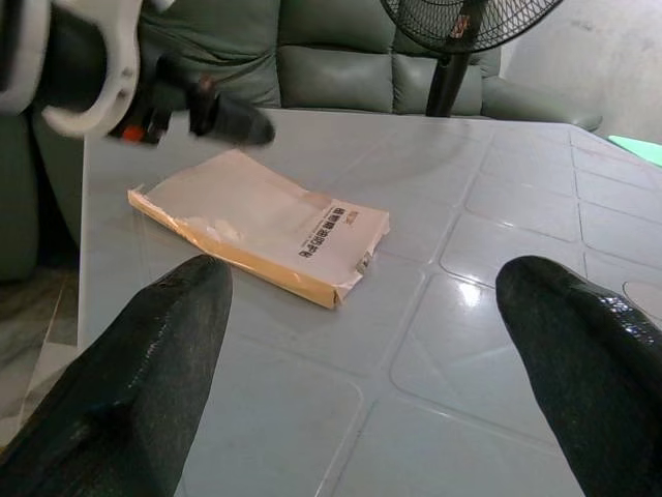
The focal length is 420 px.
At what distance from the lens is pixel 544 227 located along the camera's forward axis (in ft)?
1.282

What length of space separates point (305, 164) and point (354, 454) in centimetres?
28.1

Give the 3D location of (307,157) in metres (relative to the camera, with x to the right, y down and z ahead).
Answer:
(-0.022, -0.085, 0.415)

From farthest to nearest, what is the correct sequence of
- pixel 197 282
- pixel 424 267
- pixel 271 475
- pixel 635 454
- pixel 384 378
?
1. pixel 424 267
2. pixel 384 378
3. pixel 271 475
4. pixel 197 282
5. pixel 635 454

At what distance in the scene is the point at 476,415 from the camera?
7.92 inches

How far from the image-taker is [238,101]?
10.57 inches

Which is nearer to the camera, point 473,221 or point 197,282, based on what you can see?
point 197,282

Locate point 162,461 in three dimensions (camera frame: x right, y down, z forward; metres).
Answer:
(-0.026, 0.034, 0.065)

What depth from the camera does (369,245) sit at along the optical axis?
0.294 metres

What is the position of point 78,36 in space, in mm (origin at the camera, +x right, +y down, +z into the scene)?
(-112, -92, 186)

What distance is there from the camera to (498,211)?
399 millimetres

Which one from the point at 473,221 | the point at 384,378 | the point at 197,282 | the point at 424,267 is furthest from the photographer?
the point at 473,221

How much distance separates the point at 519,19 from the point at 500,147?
27.9 cm

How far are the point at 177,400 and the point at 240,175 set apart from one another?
29.3 centimetres

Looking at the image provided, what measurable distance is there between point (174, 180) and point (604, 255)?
37.0 cm

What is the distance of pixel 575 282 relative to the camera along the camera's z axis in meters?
0.081

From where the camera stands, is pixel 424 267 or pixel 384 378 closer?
pixel 384 378

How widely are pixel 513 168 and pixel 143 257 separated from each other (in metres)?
0.440

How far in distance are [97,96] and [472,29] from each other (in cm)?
77.2

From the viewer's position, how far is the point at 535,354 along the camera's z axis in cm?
8.7

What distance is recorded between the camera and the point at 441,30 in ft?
2.676

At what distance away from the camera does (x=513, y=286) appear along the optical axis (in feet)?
0.317
